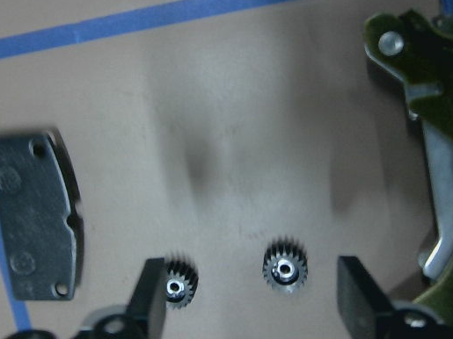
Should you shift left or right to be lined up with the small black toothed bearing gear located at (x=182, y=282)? The small black toothed bearing gear located at (x=182, y=282)? left.
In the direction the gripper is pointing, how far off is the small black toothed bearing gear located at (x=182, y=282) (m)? 0.040 m.
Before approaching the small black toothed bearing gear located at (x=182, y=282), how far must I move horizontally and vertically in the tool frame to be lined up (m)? To line the gripper up with the small black toothed bearing gear located at (x=182, y=282) in its own frame, it should move 0.031 m left and 0.023 m down.
